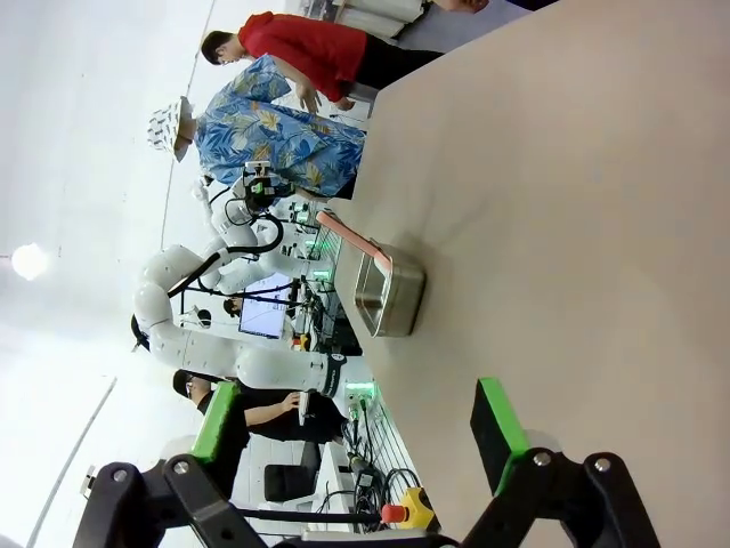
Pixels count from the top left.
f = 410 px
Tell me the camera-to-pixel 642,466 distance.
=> About 0.20 m.
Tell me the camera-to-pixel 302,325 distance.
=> About 2.79 m.
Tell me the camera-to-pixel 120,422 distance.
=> About 3.09 m.
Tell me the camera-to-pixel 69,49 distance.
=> About 3.37 m.
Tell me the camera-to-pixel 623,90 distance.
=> About 0.26 m.
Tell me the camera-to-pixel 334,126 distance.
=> About 1.72 m.
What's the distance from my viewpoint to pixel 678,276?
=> About 0.21 m.
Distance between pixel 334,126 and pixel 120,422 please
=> About 3.18 m.
